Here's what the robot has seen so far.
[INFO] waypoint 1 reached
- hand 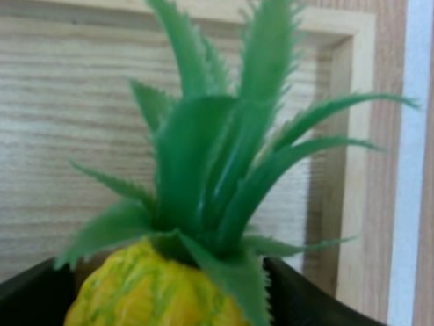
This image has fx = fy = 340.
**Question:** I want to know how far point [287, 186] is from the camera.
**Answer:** 131 mm.

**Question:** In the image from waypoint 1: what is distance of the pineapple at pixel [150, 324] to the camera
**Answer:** 72 mm.

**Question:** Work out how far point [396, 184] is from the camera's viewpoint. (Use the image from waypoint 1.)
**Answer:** 147 mm.

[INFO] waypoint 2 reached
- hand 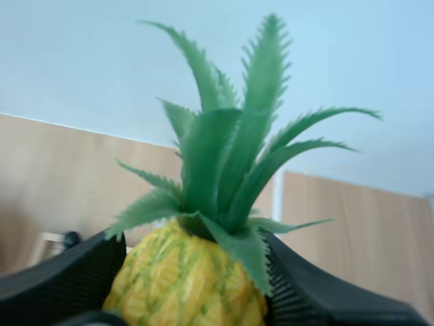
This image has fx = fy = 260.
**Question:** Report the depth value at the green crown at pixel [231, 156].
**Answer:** 91 mm.

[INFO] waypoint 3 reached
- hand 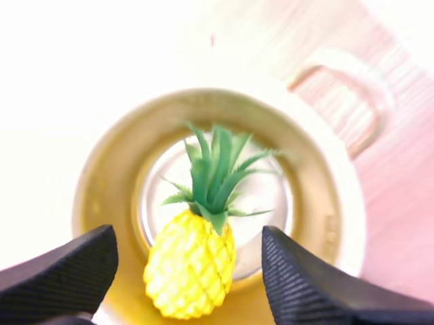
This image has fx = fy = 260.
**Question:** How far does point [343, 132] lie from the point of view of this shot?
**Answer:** 212 mm.

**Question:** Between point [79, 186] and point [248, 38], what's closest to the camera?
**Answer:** Point [79, 186].

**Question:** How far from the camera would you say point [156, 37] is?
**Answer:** 229 mm.

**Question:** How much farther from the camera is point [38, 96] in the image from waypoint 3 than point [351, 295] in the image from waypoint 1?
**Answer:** 113 mm.

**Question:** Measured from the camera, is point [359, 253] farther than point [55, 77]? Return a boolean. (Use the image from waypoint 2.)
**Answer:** True

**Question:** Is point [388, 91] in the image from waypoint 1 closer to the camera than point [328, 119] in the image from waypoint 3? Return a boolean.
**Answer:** True

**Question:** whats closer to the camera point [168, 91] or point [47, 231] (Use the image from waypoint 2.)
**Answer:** Point [168, 91].

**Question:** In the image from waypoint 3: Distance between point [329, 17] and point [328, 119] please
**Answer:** 88 mm.

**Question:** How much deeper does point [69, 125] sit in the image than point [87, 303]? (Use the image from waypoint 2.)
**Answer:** 292 mm.

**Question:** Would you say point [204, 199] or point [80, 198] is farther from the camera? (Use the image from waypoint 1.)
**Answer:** Point [80, 198].

